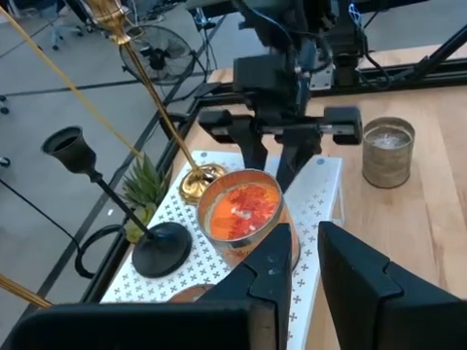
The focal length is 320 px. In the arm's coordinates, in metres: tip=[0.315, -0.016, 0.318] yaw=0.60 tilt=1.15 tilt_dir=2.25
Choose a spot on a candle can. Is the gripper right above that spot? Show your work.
Candle can: at (242, 209)
Where the gripper would land: below the image
Gap right in the image ≈ -0.057 m
Gap up in the image ≈ 0.110 m
Image right, in the arm's axes = (cos(yaw), sin(yaw)) = (cos(0.60), sin(0.60)) = (0.825, 0.565)
Image up, in the arm's axes = (-sin(yaw), cos(yaw)) = (-0.565, 0.825)
Move = gap right × image right + gap up × image up = -0.057 × (0.825, 0.565) + 0.110 × (-0.565, 0.825) = (-0.109, 0.059) m
New position = tip + move = (0.315, -0.016) + (-0.109, 0.059) = (0.206, 0.043) m
Length of the move = √((-0.109)² + 0.059²) = 0.124 m
Lined up (within 0.02 m)? 0.124 ≥ 0.02, so no
